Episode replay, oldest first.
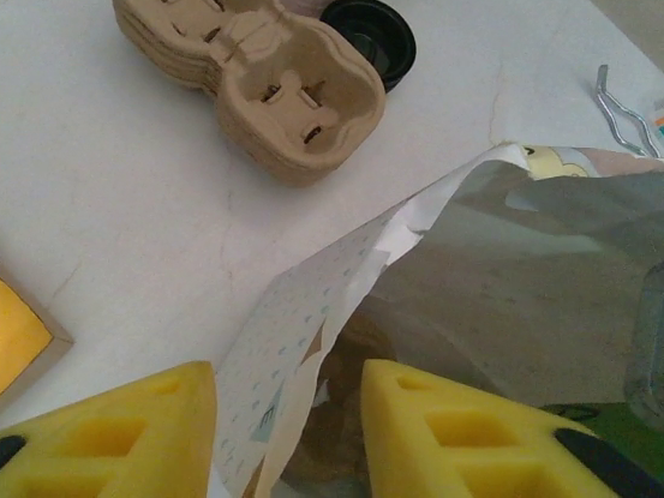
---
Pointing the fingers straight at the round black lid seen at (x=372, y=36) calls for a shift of eight centimetres to the right and three centimetres up.
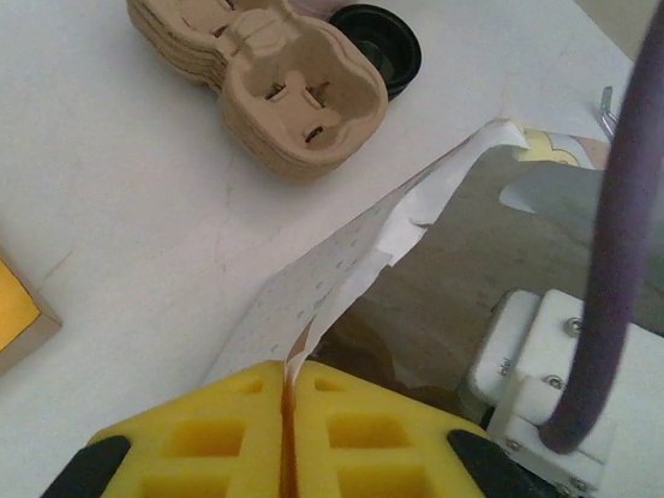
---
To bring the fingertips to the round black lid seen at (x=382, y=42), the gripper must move nine centimetres to the right, two centimetres up and thirty-nine centimetres forward.
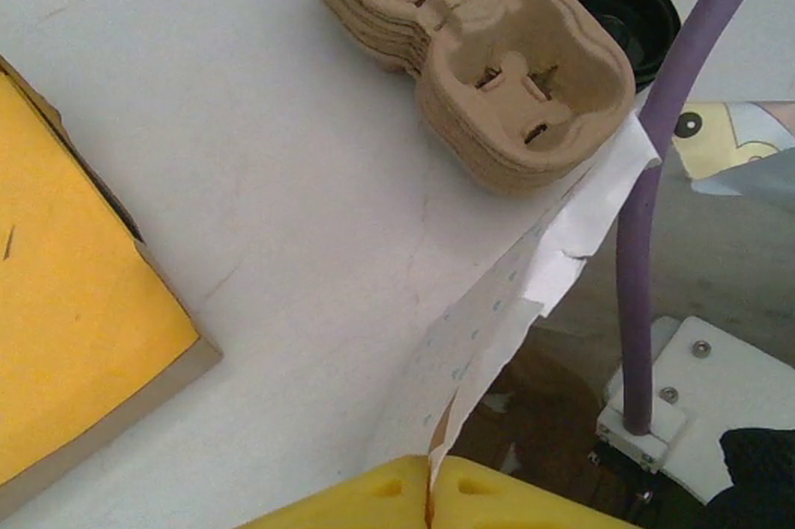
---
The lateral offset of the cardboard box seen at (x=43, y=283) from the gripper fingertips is twenty centimetres to the left.
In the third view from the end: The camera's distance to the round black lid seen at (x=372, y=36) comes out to forty-three centimetres.
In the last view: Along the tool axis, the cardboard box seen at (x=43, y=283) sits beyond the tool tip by twenty centimetres.
